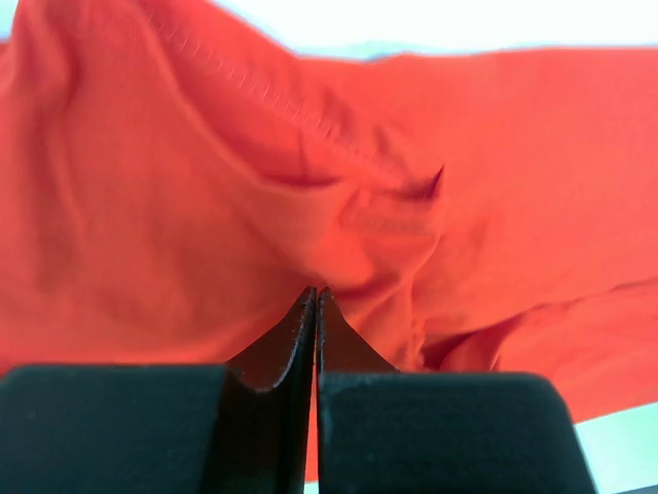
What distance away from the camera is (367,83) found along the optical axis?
129 millimetres

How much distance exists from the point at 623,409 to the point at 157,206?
29.2cm

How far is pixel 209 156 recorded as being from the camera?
0.422 ft

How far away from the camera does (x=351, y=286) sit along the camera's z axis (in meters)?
0.15

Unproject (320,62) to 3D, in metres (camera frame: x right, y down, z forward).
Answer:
(-0.005, -0.059, 0.125)

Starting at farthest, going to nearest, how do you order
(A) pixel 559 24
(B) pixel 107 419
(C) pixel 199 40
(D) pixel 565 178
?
(D) pixel 565 178, (A) pixel 559 24, (C) pixel 199 40, (B) pixel 107 419

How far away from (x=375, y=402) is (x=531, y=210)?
15.8 centimetres

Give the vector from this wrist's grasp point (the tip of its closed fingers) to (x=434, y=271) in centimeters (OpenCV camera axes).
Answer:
(4.8, -1.6, 1.5)

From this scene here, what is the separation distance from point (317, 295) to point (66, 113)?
9.5 centimetres

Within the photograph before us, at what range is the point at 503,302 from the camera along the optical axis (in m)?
0.17

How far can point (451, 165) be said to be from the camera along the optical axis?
0.15 m

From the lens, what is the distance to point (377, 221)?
14.7 cm

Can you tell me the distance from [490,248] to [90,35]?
0.512ft

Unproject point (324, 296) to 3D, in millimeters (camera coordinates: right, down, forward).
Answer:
(-4, 16, 137)

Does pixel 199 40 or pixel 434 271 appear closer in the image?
pixel 199 40

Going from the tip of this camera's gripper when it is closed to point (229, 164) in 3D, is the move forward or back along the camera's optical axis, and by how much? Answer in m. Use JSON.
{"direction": "back", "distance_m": 0.019}

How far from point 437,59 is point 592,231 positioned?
10.7 cm

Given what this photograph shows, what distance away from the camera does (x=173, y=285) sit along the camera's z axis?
14.3 cm

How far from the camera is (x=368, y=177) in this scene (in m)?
0.14

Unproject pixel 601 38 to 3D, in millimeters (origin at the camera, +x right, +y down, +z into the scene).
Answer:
(99, -79, 147)

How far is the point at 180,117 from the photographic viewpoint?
123 mm

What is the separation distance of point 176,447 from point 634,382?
288mm

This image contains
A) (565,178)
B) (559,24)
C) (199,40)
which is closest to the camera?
(199,40)

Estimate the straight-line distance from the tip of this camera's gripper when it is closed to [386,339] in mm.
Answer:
33

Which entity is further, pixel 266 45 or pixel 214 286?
pixel 214 286

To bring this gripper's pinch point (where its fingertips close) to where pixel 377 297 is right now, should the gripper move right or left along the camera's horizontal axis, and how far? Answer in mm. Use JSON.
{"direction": "right", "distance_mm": 24}
